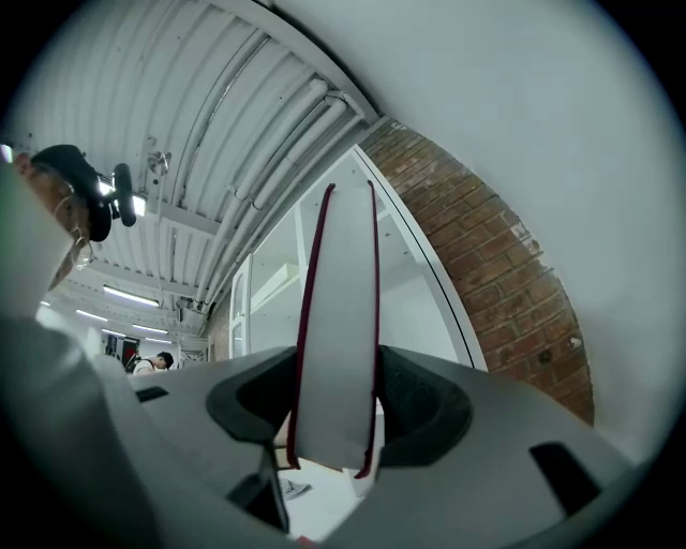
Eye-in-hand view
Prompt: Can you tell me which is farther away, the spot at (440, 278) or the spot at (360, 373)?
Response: The spot at (440, 278).

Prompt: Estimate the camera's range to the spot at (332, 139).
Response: 913 millimetres.

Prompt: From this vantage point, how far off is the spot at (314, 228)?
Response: 561 millimetres.

